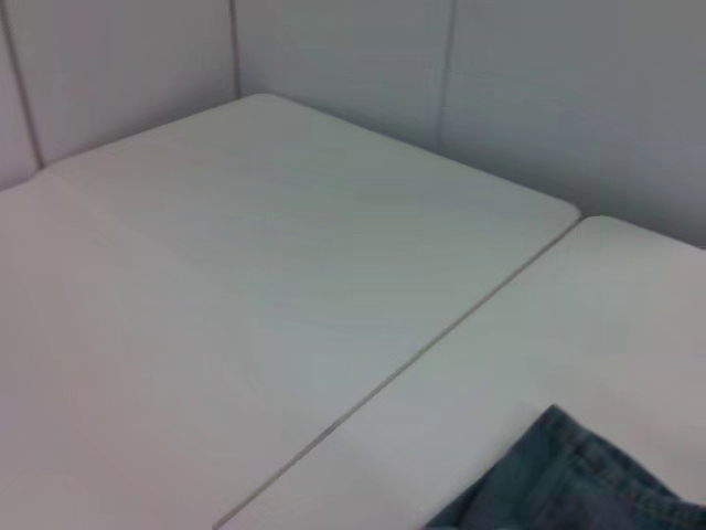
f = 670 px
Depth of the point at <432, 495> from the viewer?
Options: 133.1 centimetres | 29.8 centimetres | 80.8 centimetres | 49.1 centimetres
49.1 centimetres
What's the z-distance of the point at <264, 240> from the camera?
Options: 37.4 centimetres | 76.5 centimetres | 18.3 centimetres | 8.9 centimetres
76.5 centimetres
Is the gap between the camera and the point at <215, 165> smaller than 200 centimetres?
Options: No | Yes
Yes
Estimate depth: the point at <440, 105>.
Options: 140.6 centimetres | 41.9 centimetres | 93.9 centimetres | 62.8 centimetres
93.9 centimetres
